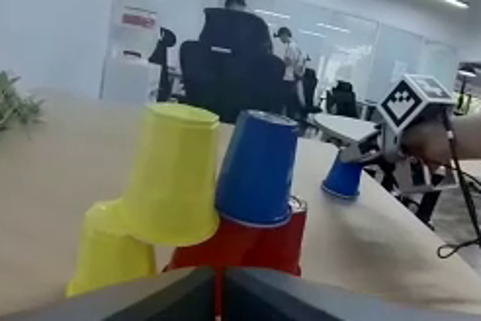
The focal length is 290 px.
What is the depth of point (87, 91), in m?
1.501
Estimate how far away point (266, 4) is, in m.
4.988
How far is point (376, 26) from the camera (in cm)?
487.0
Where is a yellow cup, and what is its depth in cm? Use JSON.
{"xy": [171, 200], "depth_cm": 16.5}
